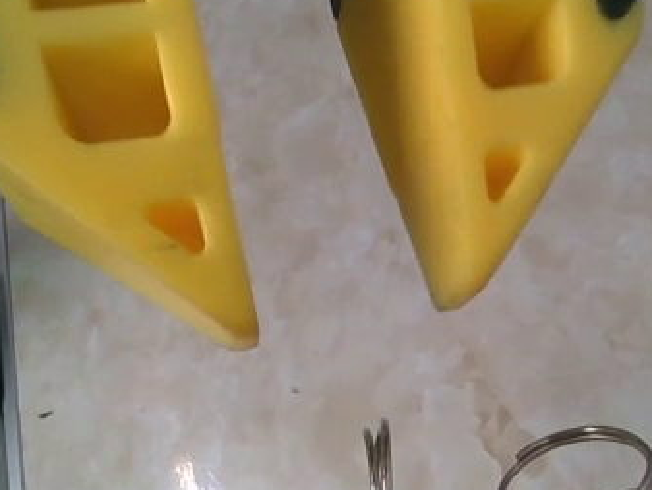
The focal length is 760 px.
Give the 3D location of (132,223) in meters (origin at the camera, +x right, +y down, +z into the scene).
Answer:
(-0.019, -0.002, 0.078)

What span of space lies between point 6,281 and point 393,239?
28.0cm

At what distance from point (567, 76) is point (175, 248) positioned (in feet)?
0.155

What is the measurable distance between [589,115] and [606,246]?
0.358m

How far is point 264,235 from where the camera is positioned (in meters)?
0.500

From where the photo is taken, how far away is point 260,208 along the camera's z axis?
0.511 m

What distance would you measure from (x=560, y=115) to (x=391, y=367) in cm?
35.3

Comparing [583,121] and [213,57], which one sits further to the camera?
[213,57]

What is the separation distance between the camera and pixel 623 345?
39.1cm

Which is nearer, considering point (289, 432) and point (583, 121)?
point (583, 121)

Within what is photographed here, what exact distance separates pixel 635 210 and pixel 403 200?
0.360m

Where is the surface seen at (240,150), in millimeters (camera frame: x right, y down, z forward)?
(-59, -66, 541)

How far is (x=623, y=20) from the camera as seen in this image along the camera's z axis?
0.086 meters

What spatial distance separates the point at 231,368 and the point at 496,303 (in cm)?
16.2

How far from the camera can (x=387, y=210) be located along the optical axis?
1.570ft

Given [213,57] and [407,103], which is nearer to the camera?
[407,103]

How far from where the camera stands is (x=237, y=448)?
43.3 centimetres

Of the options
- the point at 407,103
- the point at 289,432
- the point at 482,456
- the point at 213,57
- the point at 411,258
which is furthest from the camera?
the point at 213,57

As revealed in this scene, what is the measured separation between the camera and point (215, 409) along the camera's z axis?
450 millimetres

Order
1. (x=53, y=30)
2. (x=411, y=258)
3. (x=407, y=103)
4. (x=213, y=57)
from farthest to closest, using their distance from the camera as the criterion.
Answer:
(x=213, y=57) > (x=411, y=258) > (x=407, y=103) > (x=53, y=30)

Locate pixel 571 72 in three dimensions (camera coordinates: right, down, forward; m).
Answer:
(0.028, -0.020, 0.085)

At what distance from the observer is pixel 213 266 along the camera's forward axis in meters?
0.080

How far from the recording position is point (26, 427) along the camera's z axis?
48.6 cm
